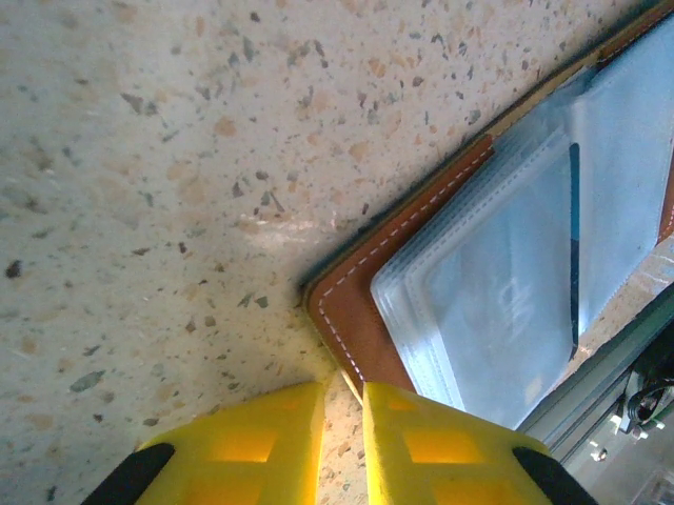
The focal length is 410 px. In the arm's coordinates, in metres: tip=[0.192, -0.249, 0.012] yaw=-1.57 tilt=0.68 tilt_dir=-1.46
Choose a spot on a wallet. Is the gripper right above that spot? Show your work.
Wallet: at (551, 205)
Spot straight below the gripper: (333, 393)
Offset right in the picture ≈ 0.055 m
Offset up in the picture ≈ 0.039 m
Picture right, in the arm's axes = (cos(yaw), sin(yaw)) = (cos(-1.57), sin(-1.57)) = (0.001, -1.000)
Picture up, in the arm's axes = (-sin(yaw), cos(yaw)) = (1.000, 0.001)
Move = offset right · picture right + offset up · picture up = 0.055 · (0.001, -1.000) + 0.039 · (1.000, 0.001) = (0.039, -0.055) m
New position = tip + move = (0.192, -0.249) + (0.039, -0.055) = (0.231, -0.304) m
Length of the move = √(0.039² + (-0.055)²) = 0.067 m
Lined up (within 0.02 m)? 0.067 ≥ 0.02, so no
